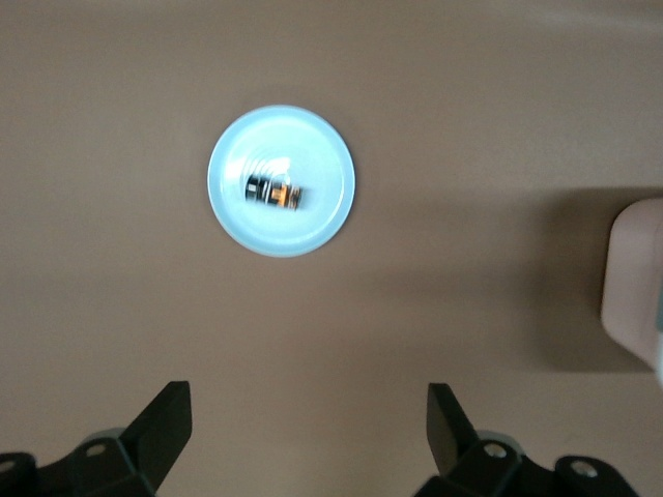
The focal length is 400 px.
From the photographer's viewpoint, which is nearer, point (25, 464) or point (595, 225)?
point (25, 464)

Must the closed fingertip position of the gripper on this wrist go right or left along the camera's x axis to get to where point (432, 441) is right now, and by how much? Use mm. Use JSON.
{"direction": "right", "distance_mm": 45}

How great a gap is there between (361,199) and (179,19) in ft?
1.036

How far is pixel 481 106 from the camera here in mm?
505

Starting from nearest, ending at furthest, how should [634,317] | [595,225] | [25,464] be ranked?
[25,464]
[634,317]
[595,225]

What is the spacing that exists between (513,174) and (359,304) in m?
0.264

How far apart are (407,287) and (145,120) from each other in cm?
40.4

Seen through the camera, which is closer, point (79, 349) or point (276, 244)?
point (276, 244)

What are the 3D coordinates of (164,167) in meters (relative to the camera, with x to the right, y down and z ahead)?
(-0.221, -0.111, 0.519)

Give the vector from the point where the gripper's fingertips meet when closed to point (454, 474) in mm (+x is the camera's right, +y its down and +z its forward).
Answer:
(38, -10, -70)

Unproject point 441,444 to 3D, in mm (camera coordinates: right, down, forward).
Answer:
(35, 62, 129)

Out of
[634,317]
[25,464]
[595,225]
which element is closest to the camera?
[25,464]

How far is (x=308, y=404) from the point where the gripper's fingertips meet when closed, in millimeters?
437

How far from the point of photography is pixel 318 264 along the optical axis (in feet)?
1.770

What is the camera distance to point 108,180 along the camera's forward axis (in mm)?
522

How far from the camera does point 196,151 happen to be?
51.6 cm

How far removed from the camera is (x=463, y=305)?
21.57 inches

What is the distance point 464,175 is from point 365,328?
243 mm

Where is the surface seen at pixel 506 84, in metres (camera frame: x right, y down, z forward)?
(0.215, -0.212, 0.500)

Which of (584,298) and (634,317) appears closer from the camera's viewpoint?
(634,317)

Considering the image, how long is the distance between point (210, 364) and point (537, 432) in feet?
1.574

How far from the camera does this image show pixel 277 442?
58.2 centimetres

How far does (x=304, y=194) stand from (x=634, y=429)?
58.1cm

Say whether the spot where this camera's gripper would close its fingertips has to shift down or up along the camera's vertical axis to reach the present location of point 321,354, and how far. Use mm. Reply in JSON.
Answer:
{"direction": "down", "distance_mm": 80}

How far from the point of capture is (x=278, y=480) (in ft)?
1.944

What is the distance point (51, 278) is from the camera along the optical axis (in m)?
0.543

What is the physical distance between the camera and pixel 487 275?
541mm
